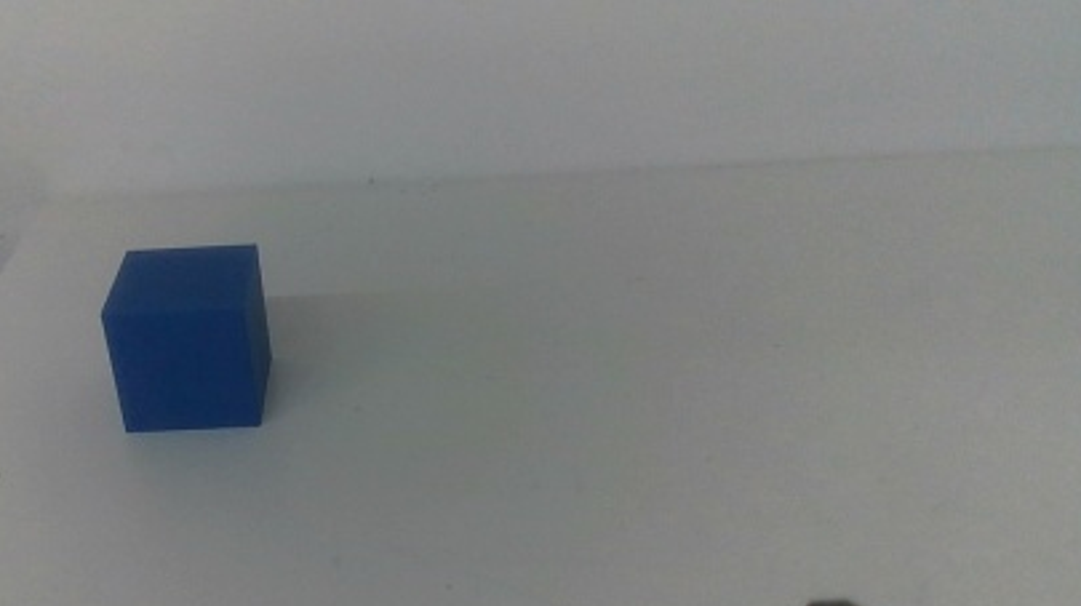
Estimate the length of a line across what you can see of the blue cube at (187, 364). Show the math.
Real span ≈ 6.7 cm
Edge pixels: (181, 250), (191, 429)
Apparent span = √((191 - 181)² + (429 - 250)²) = 179 px
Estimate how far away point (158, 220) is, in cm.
59.8
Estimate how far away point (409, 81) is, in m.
0.59
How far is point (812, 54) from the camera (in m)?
0.58
